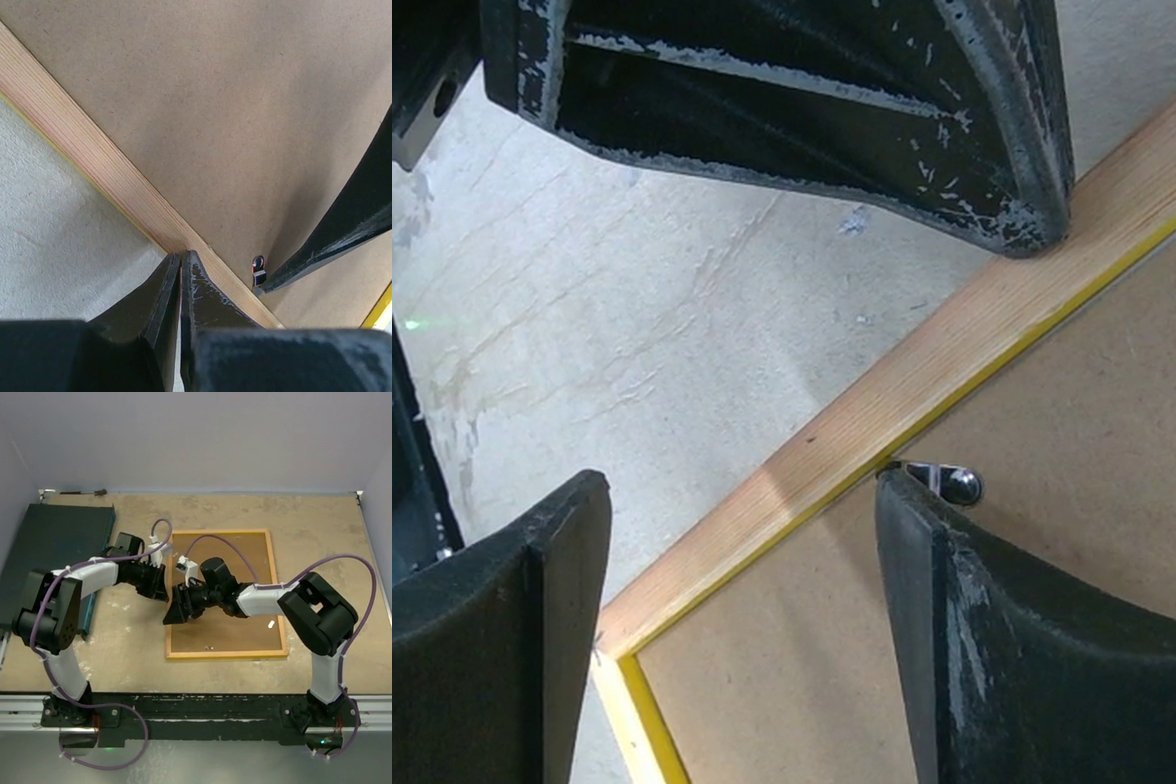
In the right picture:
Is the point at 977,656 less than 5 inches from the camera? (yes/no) Yes.
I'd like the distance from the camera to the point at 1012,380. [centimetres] 13.9 centimetres.
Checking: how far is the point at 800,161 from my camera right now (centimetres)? 11.5 centimetres.
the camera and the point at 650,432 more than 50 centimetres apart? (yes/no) No.
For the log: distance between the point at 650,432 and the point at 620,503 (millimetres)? 28 millimetres.
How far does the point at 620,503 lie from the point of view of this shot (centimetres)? 23.6 centimetres.
